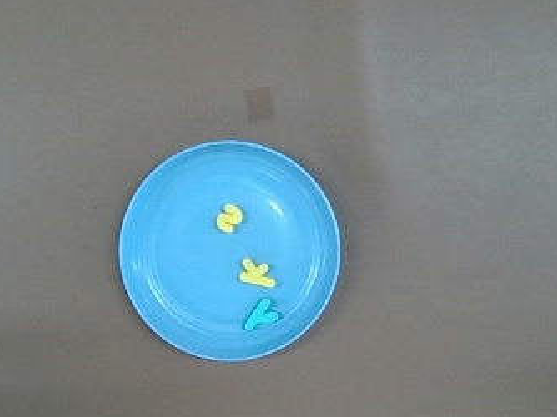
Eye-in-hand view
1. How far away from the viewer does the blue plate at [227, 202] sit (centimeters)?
Around 59.1 centimeters.
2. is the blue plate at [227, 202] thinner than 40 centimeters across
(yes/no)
yes
